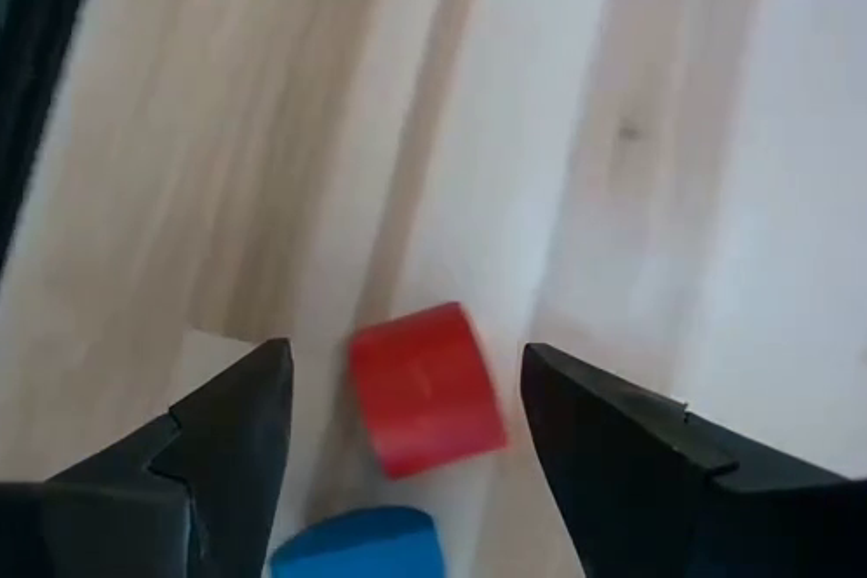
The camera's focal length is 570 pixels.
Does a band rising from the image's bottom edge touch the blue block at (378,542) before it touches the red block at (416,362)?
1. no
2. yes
2. yes
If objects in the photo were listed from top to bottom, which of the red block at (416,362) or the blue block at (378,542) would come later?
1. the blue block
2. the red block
1. the blue block
